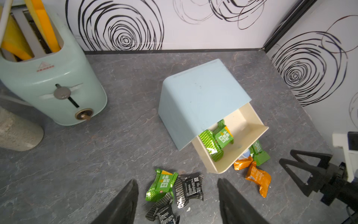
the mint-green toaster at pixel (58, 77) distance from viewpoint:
220 mm
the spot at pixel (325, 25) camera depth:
520 mm
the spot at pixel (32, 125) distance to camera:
289 mm
